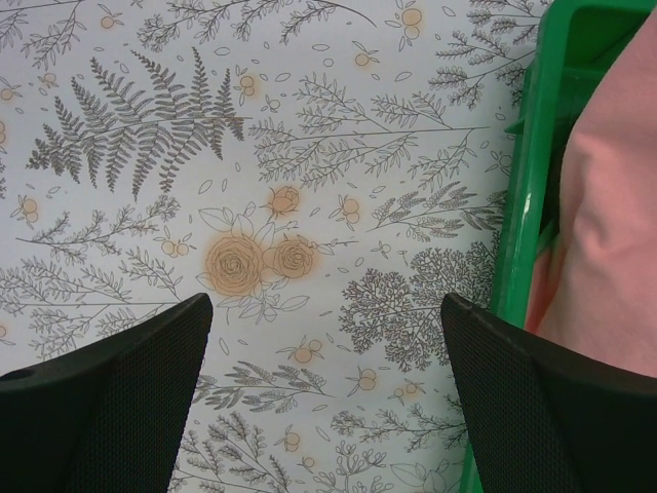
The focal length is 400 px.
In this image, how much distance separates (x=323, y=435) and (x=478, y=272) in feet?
0.505

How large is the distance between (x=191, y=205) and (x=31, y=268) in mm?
126

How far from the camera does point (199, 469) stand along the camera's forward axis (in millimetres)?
285

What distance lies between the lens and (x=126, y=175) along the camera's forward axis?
0.278 m

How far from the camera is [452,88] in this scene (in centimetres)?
26.3

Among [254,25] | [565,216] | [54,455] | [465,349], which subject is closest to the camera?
[54,455]

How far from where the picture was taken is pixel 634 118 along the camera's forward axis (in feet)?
0.506

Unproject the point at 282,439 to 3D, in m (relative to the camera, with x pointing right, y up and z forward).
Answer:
(-0.032, -0.131, 0.280)

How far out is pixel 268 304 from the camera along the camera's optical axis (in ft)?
0.907

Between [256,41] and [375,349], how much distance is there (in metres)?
0.223

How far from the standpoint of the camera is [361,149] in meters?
0.268

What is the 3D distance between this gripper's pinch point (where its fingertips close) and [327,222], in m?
0.128

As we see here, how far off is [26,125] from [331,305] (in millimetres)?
248

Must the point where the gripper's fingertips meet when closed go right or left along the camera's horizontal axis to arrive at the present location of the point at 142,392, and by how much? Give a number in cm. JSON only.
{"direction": "left", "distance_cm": 4.3}

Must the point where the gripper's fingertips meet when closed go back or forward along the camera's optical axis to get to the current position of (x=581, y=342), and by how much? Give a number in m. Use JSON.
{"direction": "forward", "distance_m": 0.033}

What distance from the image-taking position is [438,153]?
0.266 metres

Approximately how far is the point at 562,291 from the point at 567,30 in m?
0.130

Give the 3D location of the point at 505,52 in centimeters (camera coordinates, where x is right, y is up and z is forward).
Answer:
(11.5, 12.9, 26.0)

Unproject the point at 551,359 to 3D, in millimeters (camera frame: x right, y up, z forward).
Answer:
(47, -23, 85)

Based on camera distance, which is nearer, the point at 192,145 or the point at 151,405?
the point at 151,405

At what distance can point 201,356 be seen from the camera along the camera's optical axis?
0.137m

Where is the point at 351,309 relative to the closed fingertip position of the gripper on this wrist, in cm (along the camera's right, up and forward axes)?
(1.7, -2.0, 12.4)

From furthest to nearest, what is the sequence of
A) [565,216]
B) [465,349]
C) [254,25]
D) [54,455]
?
[254,25], [565,216], [465,349], [54,455]

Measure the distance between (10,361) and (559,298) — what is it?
362 mm

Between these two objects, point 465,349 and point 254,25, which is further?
point 254,25

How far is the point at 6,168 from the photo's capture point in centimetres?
28.3

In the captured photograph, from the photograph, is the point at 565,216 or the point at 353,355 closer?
the point at 565,216
